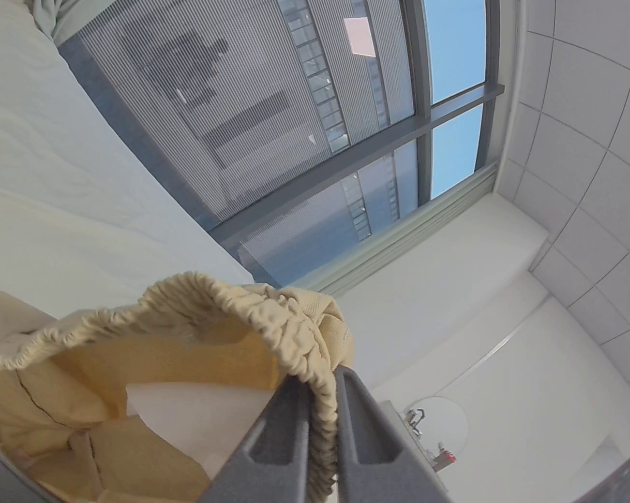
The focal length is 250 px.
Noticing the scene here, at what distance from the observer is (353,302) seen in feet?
7.371

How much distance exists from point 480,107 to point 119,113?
99.96 inches

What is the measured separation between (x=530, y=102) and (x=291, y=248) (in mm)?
2287

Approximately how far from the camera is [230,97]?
1.038 metres

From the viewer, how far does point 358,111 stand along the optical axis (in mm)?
1390

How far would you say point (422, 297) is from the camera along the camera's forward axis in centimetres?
214.5

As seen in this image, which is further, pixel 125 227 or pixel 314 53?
pixel 314 53

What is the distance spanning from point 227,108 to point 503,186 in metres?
2.664

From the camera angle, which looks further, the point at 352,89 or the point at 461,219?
the point at 461,219

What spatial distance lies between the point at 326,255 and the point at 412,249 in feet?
2.883

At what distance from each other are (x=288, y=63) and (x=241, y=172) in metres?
0.639

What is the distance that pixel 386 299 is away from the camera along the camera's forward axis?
7.231ft

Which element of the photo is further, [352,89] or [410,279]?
[410,279]

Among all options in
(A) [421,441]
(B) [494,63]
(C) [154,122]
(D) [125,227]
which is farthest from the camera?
(A) [421,441]

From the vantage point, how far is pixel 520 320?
2149 mm

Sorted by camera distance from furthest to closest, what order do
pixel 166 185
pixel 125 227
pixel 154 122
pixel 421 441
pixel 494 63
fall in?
pixel 421 441, pixel 494 63, pixel 166 185, pixel 154 122, pixel 125 227

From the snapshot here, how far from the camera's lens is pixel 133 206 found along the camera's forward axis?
0.708 metres

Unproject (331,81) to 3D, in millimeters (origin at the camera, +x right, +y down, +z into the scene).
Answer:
(90, -917, 1184)

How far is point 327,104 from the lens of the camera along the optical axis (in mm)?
1275

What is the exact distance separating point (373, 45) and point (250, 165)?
3.202 feet

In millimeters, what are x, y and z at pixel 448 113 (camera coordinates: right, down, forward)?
(967, -984, 1519)

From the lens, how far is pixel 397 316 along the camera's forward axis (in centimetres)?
213.3

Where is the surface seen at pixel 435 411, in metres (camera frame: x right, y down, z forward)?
(1.152, 1.563, 2.046)
